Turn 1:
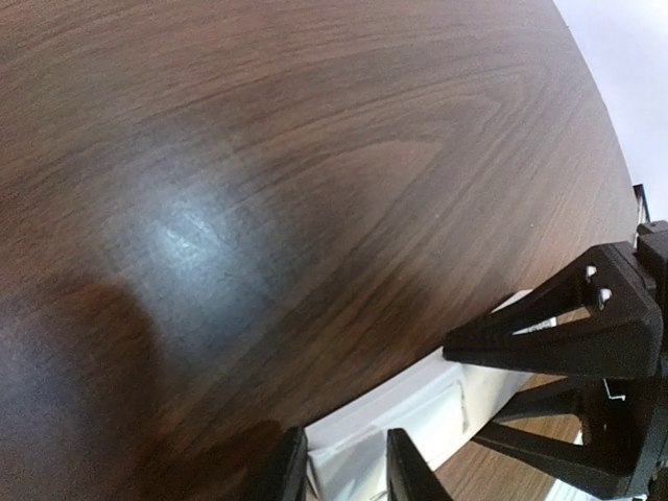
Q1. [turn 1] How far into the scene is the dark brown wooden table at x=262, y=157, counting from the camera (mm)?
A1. 110

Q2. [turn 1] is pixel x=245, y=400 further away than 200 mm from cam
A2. No

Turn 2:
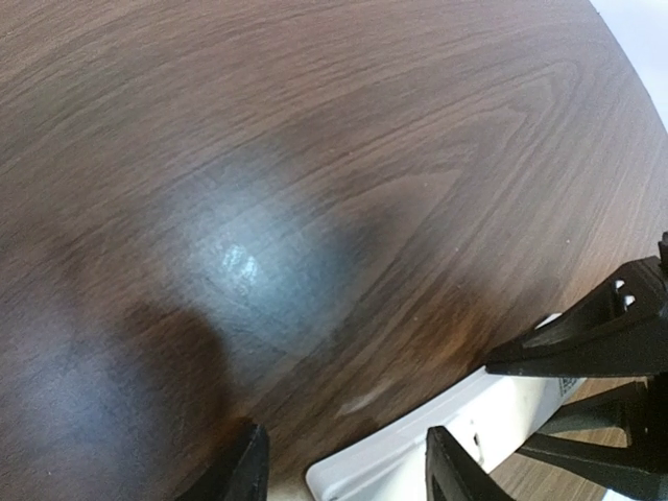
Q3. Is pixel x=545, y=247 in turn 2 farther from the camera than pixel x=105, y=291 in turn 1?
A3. Yes

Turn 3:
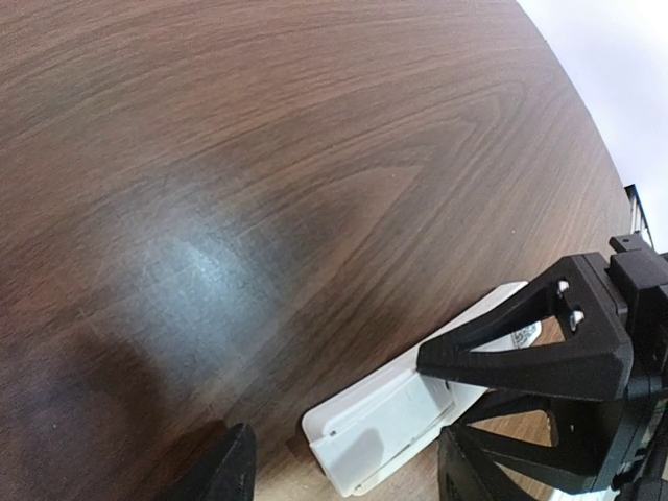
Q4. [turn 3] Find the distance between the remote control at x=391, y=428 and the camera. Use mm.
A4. 121

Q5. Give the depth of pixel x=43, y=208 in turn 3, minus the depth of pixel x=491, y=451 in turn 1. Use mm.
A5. -68

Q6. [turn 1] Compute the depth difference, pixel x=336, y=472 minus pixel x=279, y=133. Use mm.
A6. -26

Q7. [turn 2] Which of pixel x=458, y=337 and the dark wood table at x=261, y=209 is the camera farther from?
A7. pixel x=458, y=337

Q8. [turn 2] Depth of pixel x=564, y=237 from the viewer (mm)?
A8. 180

